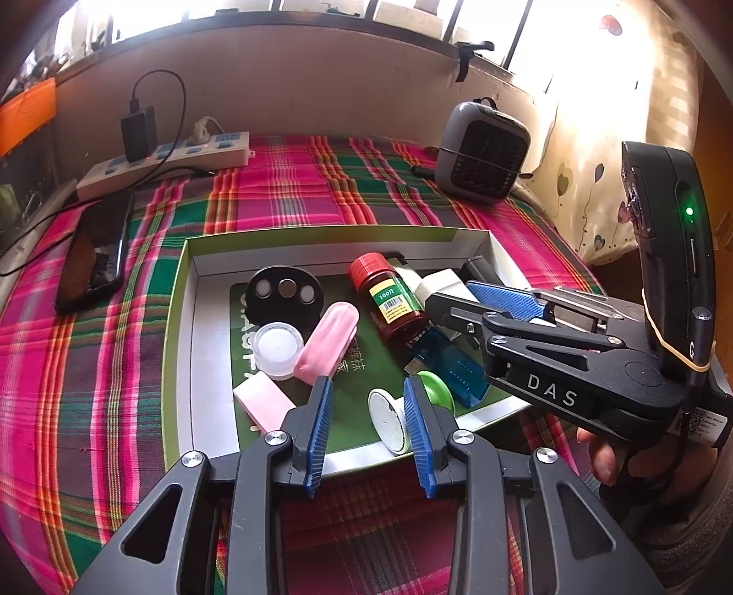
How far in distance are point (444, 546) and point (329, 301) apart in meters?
0.167

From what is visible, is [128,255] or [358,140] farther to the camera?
[358,140]

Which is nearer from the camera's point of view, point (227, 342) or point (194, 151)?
point (227, 342)

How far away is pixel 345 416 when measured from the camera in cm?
14.1

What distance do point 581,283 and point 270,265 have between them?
37.0cm

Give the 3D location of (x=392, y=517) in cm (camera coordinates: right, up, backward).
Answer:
(1.3, -10.4, -11.4)

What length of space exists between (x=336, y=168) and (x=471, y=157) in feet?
0.555

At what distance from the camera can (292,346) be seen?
0.140 m

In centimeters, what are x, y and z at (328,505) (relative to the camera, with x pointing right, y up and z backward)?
(-1.8, -9.4, -11.3)

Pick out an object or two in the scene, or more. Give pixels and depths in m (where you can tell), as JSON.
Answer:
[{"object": "pink block", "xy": [263, 401], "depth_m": 0.114}, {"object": "black disc", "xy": [284, 295], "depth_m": 0.153}, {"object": "green-rimmed white box", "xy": [183, 320], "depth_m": 0.136}, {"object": "black phone", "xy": [93, 256]}, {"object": "pink case", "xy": [328, 341], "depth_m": 0.140}, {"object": "grey fan heater", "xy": [481, 151], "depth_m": 0.287}]

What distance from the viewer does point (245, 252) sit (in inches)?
6.83

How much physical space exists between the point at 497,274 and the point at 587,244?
420 millimetres

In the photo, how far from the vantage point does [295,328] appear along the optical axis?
0.154 m

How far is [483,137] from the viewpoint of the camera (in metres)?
0.273

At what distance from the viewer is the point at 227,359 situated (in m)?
0.145

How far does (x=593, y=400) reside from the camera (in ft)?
0.212

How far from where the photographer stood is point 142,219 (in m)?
0.204

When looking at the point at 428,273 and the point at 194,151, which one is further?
the point at 194,151
